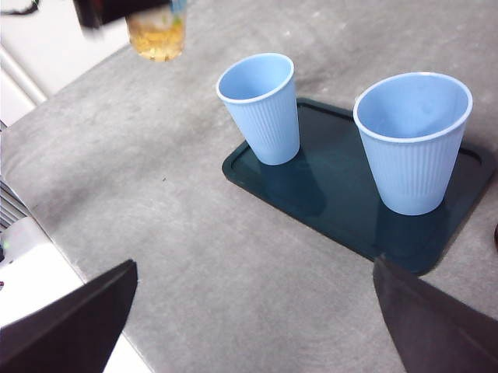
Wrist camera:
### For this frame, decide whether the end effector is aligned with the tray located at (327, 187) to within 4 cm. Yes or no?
No.

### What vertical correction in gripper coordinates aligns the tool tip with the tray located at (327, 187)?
Down: 6.8 cm.

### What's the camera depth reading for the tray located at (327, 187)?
Around 38.0 cm.

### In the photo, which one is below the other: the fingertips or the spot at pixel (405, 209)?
The fingertips.

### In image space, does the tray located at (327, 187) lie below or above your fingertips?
Above.

